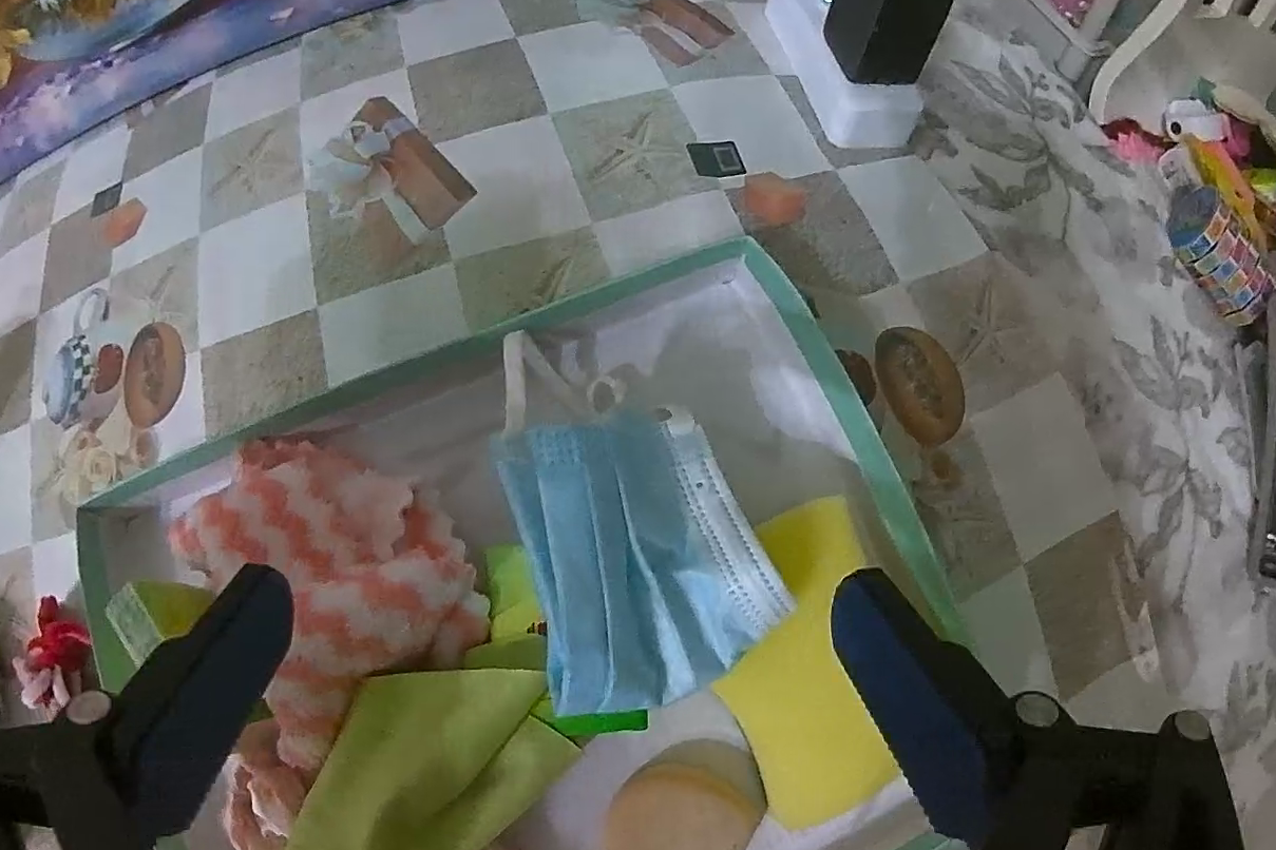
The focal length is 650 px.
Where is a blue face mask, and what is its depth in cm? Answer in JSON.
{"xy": [630, 565], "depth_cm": 16.9}
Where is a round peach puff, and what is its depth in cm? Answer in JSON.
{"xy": [683, 818], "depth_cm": 17.1}
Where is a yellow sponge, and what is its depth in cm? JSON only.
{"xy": [820, 702], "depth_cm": 16.7}
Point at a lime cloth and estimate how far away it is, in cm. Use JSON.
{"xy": [419, 776], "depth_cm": 15.4}
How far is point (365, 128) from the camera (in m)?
0.300
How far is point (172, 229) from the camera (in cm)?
29.1
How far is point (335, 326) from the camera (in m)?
0.262
